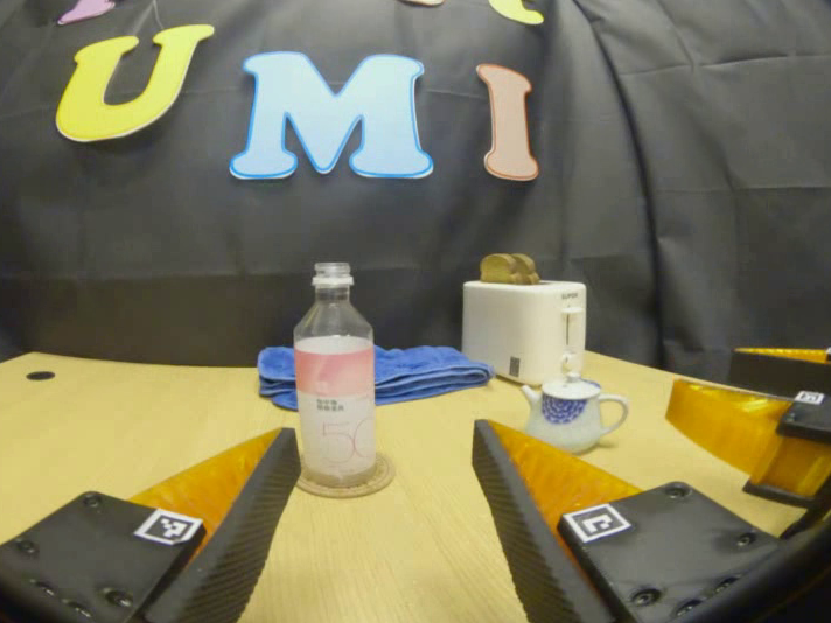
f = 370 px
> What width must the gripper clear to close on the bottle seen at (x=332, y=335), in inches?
2.1 in or so.
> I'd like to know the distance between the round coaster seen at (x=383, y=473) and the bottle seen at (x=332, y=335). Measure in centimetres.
I'd say 15.2 cm.
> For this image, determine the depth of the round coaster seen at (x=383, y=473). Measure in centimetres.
Estimated at 26.5 cm.
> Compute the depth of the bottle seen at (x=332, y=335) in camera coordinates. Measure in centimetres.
Its depth is about 24.0 cm.
